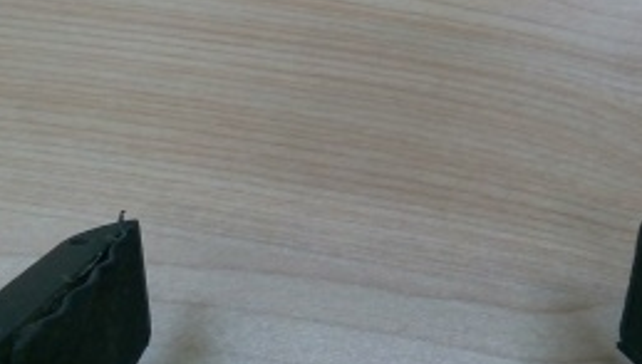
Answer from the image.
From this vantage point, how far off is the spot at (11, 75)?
14.1 centimetres.
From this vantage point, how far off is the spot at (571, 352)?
10.1 centimetres.
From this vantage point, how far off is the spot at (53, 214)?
12.1 centimetres.
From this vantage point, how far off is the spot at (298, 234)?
11.6 centimetres.
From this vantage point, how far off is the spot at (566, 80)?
13.4 centimetres.
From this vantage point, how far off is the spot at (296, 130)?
12.9 centimetres.
